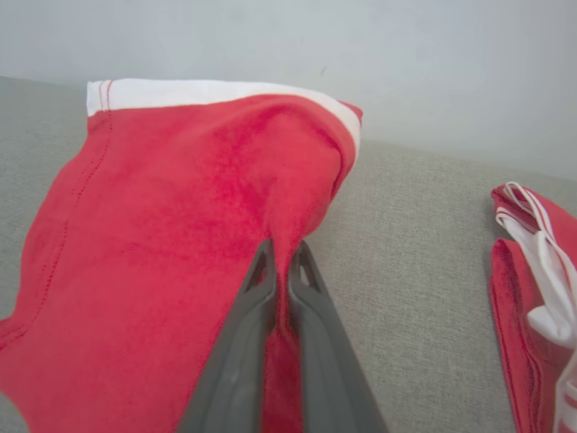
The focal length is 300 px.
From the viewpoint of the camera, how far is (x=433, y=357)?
0.137 m

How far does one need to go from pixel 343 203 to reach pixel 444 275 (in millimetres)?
70

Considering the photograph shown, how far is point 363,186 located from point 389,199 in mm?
19

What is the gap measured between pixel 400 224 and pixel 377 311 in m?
0.060

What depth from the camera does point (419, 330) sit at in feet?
0.473

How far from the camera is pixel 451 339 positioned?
14.4 cm

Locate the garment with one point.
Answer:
(172, 230)

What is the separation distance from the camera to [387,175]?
0.206 meters

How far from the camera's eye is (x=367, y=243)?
16.8 cm

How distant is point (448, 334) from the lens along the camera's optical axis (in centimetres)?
14.5

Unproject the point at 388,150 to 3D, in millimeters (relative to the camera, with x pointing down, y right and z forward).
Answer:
(-50, 76, 226)

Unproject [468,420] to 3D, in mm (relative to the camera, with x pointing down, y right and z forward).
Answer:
(88, 77, 124)

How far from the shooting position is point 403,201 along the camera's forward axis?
19.3 cm

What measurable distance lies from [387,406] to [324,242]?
8.1 centimetres

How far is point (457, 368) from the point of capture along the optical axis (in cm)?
13.6
